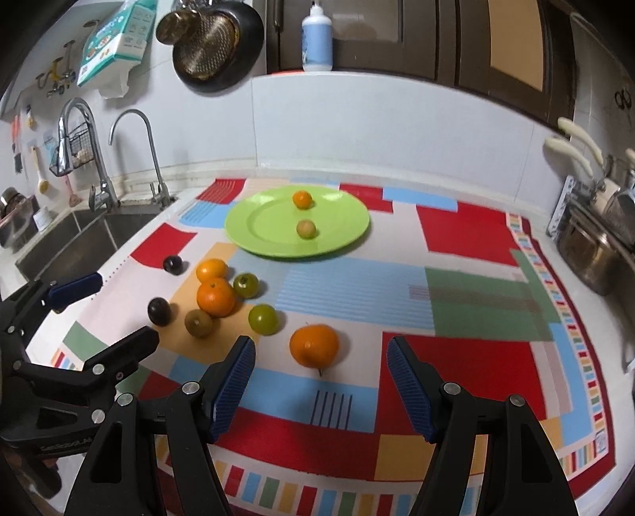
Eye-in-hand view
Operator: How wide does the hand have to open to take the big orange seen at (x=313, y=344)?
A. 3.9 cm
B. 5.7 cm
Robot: A. 3.9 cm
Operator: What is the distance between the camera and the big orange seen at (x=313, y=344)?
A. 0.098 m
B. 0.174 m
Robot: B. 0.174 m
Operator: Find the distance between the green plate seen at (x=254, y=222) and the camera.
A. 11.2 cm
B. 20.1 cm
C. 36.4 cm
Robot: C. 36.4 cm
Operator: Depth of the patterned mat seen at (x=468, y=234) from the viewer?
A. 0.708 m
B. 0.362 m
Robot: B. 0.362 m
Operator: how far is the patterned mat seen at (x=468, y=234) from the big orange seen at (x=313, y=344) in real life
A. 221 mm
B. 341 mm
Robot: B. 341 mm
